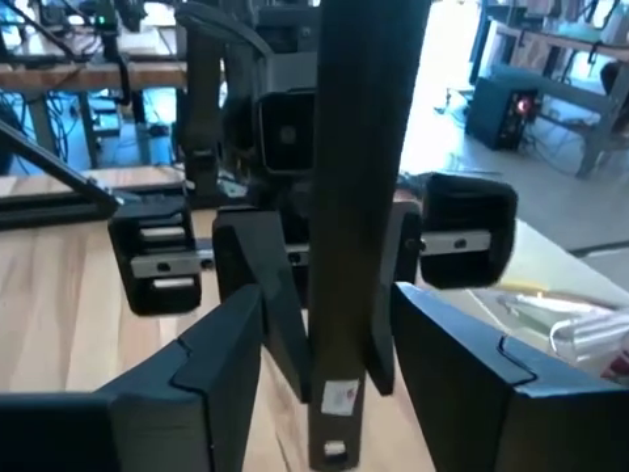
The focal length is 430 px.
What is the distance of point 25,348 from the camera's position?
41.1 cm

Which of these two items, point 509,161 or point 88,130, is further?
point 509,161

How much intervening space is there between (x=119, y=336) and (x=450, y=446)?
429 mm

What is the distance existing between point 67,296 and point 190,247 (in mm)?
364

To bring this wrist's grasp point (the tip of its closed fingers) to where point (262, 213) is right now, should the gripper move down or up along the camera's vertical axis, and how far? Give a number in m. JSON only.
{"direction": "up", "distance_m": 0.027}

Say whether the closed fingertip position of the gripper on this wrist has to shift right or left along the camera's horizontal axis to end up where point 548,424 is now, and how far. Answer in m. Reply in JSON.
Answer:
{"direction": "right", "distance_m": 0.024}

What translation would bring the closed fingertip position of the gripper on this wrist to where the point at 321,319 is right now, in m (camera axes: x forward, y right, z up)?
(0.007, -0.003, -0.005)

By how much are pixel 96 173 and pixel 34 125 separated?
93.3 centimetres

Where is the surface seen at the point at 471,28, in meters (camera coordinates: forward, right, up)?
(4.253, 1.548, 2.057)

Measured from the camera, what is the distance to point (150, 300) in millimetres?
207

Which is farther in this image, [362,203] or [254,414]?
[254,414]

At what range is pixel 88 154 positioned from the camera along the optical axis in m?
2.476

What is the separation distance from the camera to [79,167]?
7.682ft

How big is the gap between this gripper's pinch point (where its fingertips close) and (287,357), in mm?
38

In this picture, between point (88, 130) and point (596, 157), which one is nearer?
point (88, 130)

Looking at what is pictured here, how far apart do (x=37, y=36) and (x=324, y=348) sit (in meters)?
2.088

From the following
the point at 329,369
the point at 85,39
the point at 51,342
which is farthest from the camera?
the point at 85,39

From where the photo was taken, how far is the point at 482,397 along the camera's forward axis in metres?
0.068

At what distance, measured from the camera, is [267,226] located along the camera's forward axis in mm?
174

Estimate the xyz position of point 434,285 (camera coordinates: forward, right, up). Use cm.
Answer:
(22.5, 6.2, -2.6)

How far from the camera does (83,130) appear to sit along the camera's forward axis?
9.006 feet

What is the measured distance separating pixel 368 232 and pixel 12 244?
0.616 metres

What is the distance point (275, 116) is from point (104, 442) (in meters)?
0.166

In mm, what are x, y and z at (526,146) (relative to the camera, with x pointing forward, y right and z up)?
(3645, 1773, 754)

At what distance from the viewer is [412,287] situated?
0.105 meters

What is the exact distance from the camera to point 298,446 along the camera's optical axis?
356mm

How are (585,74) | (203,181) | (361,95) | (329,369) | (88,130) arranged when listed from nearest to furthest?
(361,95) → (329,369) → (203,181) → (88,130) → (585,74)
